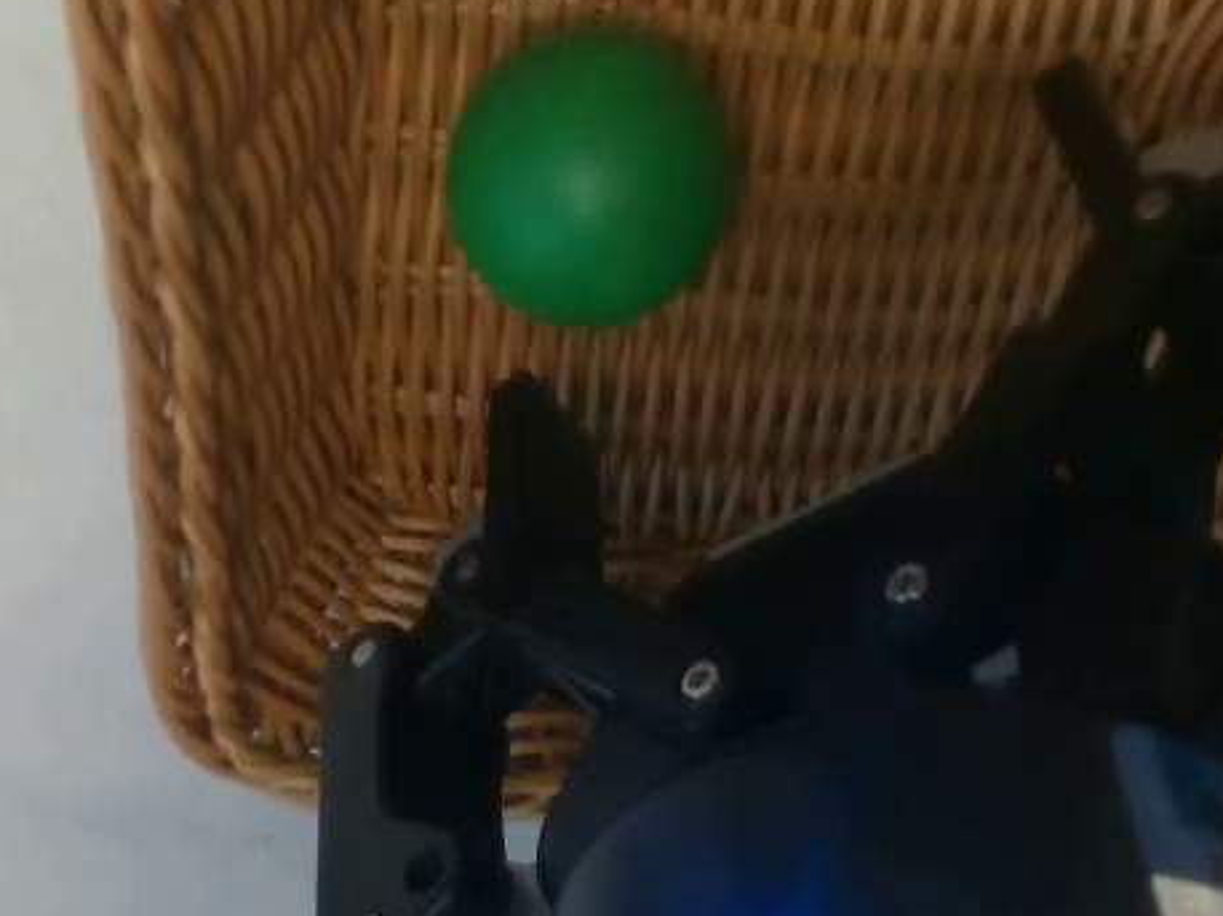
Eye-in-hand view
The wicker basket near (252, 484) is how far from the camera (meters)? I'd say 0.270 m.
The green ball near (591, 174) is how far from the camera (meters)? I'd say 0.237 m.
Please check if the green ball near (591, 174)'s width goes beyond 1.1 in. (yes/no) Yes.
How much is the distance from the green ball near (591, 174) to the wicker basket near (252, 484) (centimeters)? 7.9 cm or so.
